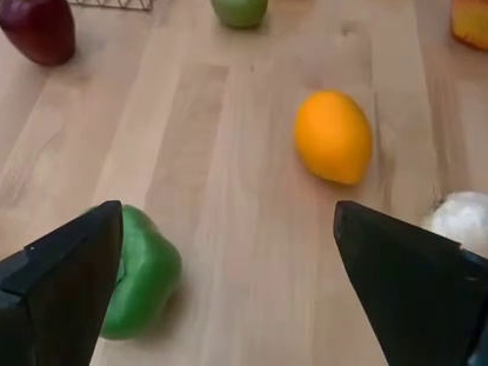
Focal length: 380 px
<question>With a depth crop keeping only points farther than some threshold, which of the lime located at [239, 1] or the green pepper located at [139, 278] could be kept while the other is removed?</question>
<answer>The lime</answer>
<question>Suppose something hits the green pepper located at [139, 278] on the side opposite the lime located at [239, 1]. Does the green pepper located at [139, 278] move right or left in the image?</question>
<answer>Right</answer>
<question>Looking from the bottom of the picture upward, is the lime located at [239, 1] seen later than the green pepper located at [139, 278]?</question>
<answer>Yes</answer>
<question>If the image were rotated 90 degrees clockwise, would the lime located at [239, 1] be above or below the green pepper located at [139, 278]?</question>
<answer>Below</answer>
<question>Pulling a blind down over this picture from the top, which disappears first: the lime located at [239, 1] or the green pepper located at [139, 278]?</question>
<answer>The lime</answer>
